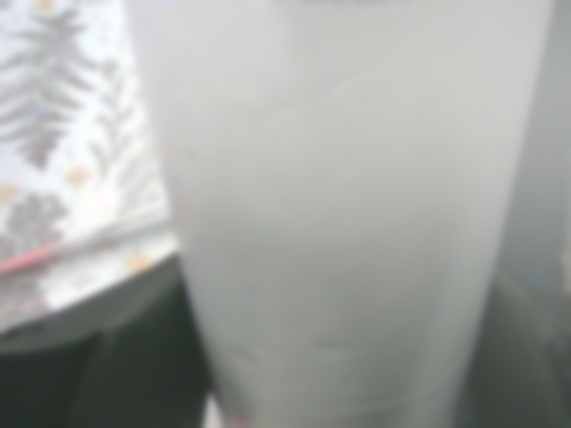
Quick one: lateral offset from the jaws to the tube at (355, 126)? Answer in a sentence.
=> Measured sideways from the fingers, the position of the tube at (355, 126) is 0.3 cm right.
